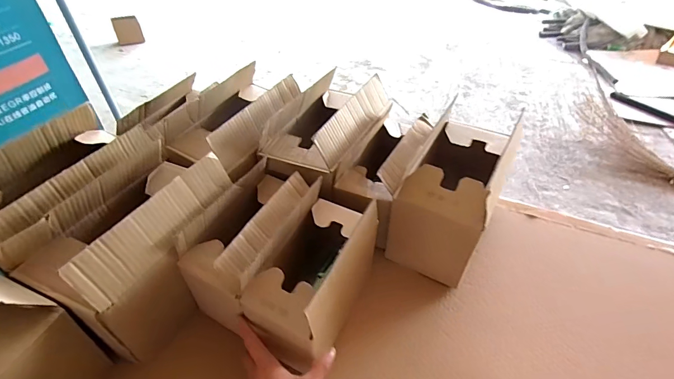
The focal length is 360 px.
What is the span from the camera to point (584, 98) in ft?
6.92

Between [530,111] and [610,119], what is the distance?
440 millimetres

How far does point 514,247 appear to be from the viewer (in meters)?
0.65

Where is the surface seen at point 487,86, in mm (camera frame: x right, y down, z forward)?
(1100, -751, 2606)

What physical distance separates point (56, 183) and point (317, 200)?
1.084ft

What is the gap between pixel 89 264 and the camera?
37.7 centimetres

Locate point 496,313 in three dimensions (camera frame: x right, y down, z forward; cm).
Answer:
(25.6, 19.9, 57.5)

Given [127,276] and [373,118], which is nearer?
[127,276]

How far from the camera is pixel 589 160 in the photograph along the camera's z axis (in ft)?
6.60

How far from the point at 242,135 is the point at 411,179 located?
267 mm

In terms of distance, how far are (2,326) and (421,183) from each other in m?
0.50

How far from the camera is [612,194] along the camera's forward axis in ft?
5.98

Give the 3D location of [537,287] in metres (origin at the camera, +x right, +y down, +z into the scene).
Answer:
(0.343, 0.166, 0.611)

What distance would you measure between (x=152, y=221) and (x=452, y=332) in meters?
0.45

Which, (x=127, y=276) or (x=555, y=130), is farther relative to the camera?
(x=555, y=130)

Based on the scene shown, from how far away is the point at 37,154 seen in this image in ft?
1.69

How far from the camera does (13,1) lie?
0.69 meters

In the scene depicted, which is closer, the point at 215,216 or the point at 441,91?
the point at 215,216

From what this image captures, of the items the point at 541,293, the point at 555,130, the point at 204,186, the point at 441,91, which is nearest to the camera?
the point at 204,186

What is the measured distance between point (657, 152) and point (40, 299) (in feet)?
9.09

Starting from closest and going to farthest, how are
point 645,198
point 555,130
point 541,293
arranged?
point 541,293
point 645,198
point 555,130

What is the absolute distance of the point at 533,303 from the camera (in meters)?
0.59

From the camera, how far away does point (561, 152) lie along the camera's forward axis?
81.47 inches
